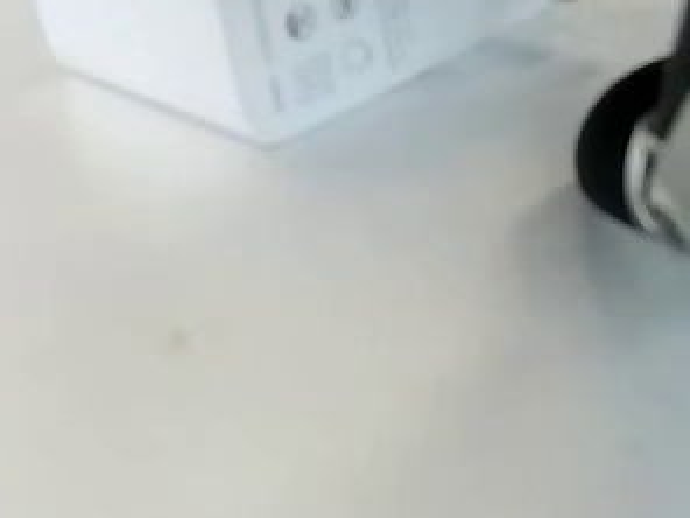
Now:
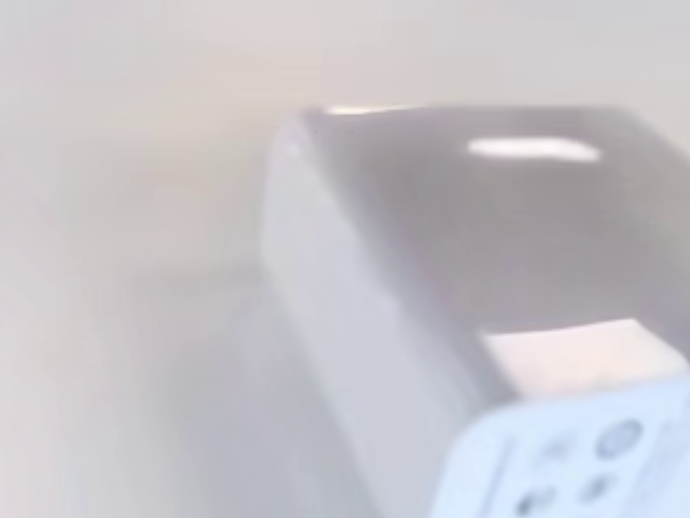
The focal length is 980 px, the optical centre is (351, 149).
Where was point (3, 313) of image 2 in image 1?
out of view
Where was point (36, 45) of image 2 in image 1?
out of view
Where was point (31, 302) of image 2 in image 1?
out of view
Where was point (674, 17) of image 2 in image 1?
out of view
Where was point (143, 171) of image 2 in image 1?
out of view
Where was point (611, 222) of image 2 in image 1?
moved
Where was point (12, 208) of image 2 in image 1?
out of view
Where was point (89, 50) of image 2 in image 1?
out of view
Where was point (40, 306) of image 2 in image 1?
out of view
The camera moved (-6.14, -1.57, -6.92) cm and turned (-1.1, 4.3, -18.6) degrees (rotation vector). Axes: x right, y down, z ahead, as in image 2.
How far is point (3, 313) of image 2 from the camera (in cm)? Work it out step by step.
In image 1: out of view, so can't triangulate
Estimated depth ~ 12.5 cm
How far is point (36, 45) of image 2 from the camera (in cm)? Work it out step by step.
In image 1: out of view, so can't triangulate
Estimated depth ~ 21.2 cm
